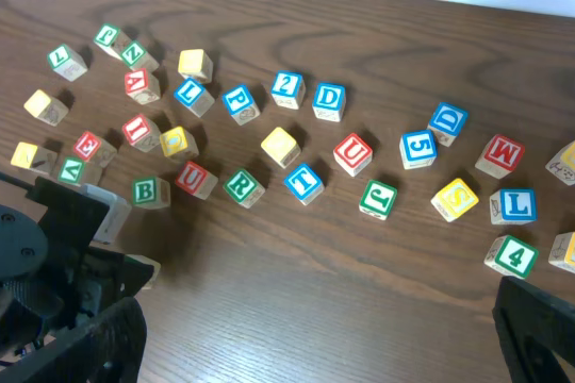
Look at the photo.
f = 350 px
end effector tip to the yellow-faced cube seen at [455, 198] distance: 0.279 metres.
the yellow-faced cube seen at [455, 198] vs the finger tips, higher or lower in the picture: Higher.
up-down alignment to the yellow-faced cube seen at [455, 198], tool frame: Down 0.075 metres.
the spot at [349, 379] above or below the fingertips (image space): Below.
